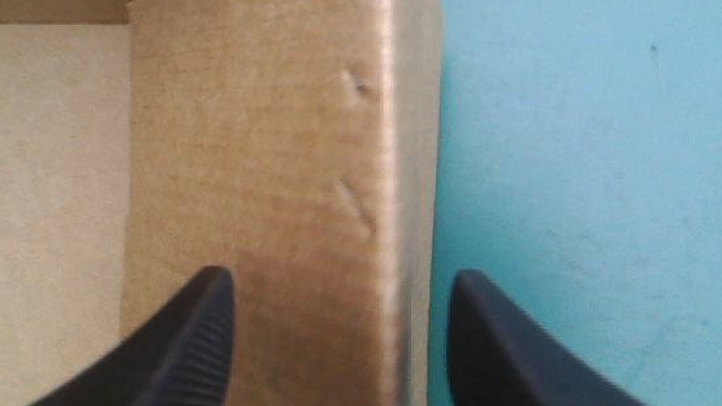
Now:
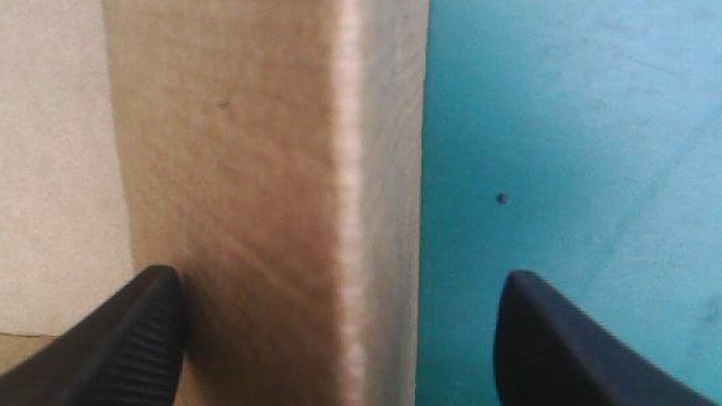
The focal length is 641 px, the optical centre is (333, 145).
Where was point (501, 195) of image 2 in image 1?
hidden
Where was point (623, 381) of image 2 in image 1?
on the gripper
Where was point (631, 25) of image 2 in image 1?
[588, 265]
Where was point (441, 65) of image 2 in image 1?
[443, 286]
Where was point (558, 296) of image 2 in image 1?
on the gripper
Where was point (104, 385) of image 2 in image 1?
on the gripper
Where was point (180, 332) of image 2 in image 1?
on the gripper
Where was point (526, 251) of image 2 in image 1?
out of view
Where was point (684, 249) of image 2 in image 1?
out of view
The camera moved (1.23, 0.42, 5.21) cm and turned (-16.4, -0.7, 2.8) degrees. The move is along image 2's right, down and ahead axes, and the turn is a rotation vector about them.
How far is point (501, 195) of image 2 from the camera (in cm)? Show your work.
In image 1: hidden, so can't triangulate
Depth by eye ≈ 17.9 cm
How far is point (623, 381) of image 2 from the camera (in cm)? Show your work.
In image 1: it moves with the camera, so can't triangulate
Depth by eye ≈ 8.2 cm
